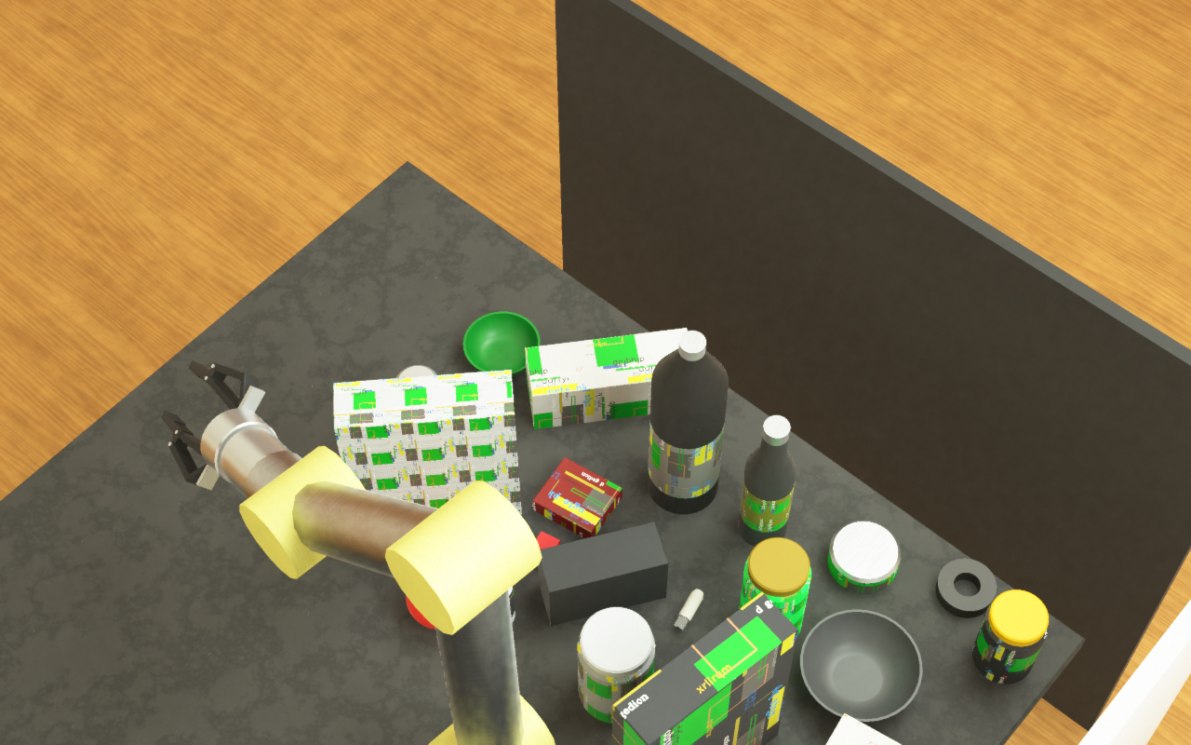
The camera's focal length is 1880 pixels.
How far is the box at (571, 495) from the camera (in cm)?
236.3
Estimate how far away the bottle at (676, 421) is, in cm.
218.1
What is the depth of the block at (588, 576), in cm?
218.8
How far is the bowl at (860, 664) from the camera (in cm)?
214.4
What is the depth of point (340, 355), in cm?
244.8
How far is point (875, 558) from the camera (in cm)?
224.2
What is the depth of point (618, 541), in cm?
219.6
